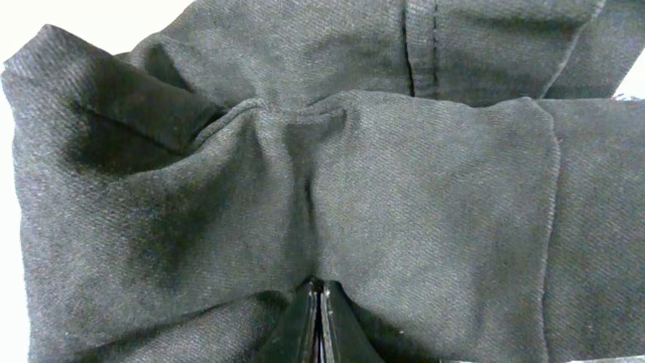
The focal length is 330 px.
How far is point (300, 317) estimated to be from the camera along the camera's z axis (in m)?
0.07

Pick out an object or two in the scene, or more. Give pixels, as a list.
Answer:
- dark cloth (402, 203)

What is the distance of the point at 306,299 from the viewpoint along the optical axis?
8.0 centimetres

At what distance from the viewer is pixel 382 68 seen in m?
0.12

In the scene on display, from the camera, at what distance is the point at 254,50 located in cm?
12.7

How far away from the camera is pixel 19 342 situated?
177mm

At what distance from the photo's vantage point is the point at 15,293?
0.18 metres
